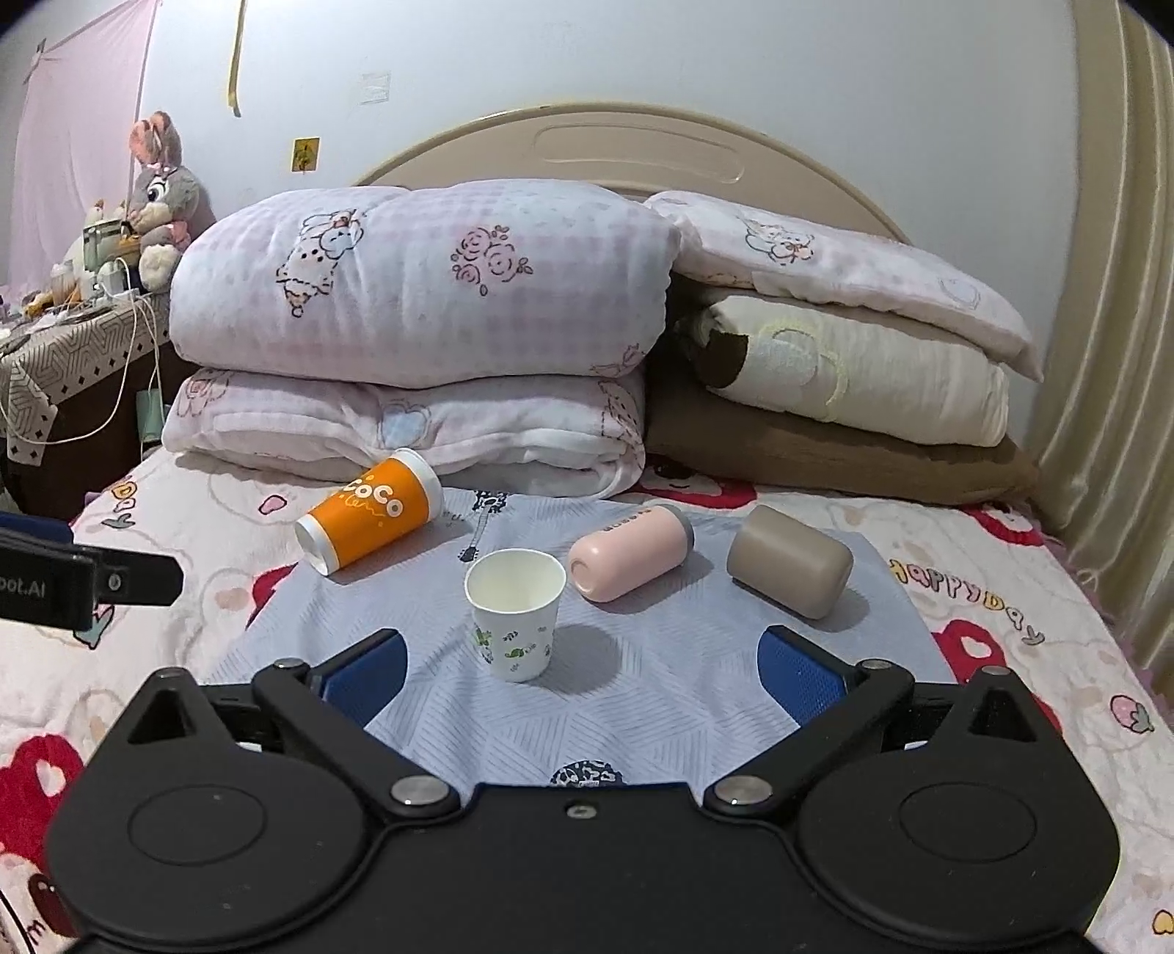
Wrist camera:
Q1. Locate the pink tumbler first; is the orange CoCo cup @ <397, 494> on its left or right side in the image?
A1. left

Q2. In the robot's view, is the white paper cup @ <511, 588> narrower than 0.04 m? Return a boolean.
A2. false

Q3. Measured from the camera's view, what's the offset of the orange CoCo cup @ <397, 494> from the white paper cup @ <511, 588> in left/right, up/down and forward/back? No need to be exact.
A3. 0.12 m to the left, 0.07 m up and 0.10 m forward

